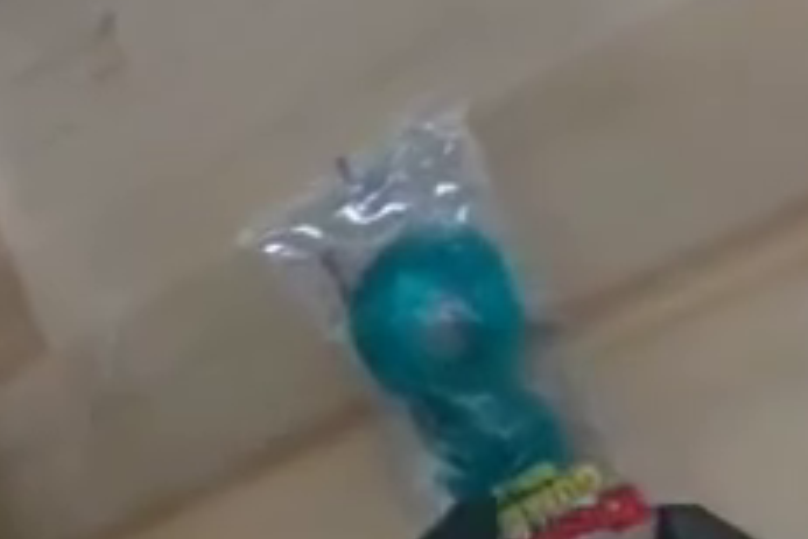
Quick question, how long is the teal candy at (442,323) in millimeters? Approximately 37 millimeters
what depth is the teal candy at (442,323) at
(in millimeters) Approximately 156 millimeters
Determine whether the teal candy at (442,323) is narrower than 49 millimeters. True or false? True
